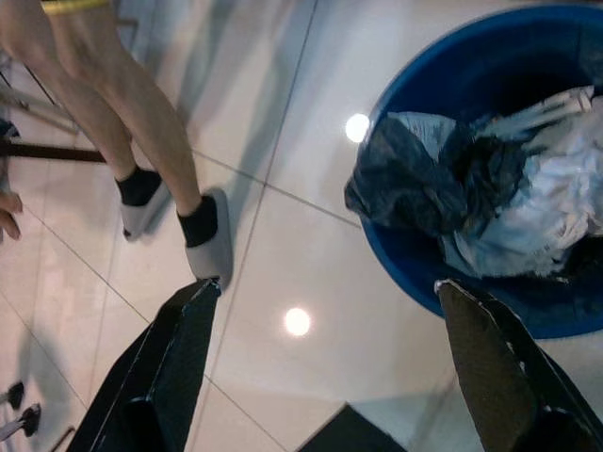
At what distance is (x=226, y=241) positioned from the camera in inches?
35.05

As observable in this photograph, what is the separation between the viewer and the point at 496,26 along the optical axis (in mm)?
348

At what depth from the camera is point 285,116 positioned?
31.46 inches

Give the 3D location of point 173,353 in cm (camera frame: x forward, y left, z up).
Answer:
(7.9, 2.7, -2.6)

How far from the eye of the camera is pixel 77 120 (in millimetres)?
761

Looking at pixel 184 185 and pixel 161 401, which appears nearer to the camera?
pixel 161 401

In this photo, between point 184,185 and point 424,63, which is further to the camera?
point 184,185

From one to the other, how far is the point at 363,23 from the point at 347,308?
0.544 meters

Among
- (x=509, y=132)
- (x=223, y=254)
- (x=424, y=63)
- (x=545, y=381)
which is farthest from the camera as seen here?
(x=223, y=254)

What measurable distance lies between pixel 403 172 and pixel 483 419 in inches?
13.25

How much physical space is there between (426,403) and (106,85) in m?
0.748

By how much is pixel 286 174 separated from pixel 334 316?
30.9 cm

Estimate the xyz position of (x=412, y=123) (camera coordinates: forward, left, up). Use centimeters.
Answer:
(41.8, -11.7, 11.1)

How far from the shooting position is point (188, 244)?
84.2 centimetres

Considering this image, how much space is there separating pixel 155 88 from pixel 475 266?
1.893ft

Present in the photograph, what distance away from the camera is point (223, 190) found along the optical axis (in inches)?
35.52

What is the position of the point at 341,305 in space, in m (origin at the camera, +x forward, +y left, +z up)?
(0.773, -0.073, -0.161)

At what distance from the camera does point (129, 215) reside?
0.983 m

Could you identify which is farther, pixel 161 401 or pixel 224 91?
pixel 224 91

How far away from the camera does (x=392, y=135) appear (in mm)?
406

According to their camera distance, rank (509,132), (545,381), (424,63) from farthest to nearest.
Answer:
(509,132) → (424,63) → (545,381)

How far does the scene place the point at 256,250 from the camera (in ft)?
2.853

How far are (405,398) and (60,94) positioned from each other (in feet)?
2.795
